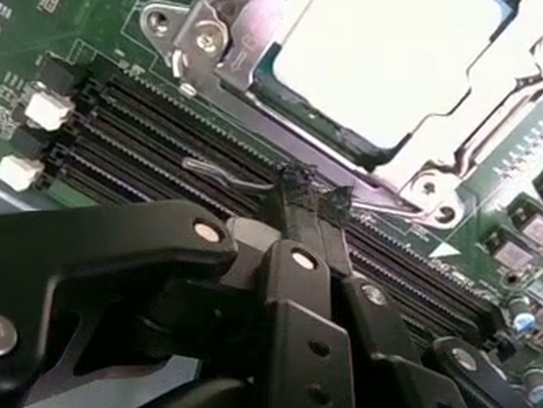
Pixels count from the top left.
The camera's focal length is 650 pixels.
I want to know how far the spot at pixel (250, 340) is from the spot at pixel (377, 36). [inches]
3.4
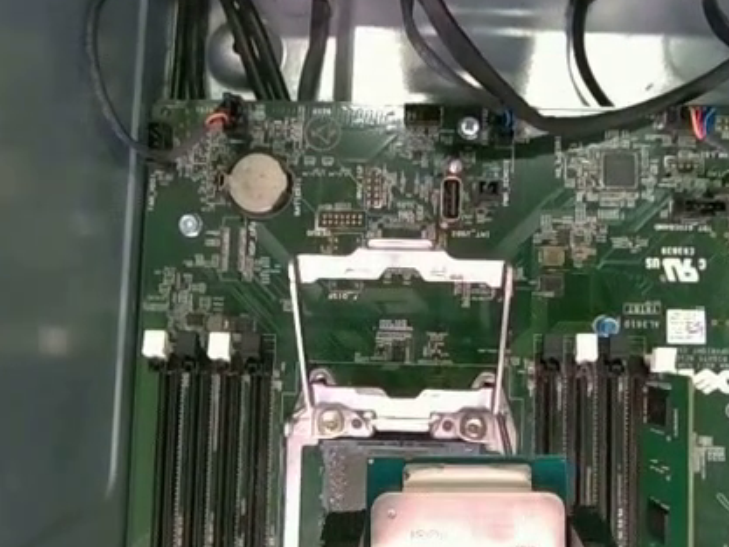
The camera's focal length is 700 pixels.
I want to know how far the spot at pixel (651, 378) is from the spot at pixel (670, 287). [inches]
1.4
